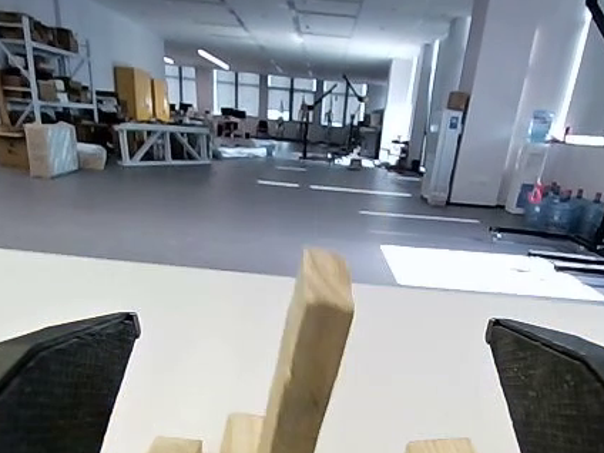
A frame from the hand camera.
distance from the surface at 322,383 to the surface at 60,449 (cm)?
Roughly 4.4 centimetres
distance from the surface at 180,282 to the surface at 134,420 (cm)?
Roughly 22.8 centimetres
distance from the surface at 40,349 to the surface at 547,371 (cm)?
Roughly 8.2 centimetres
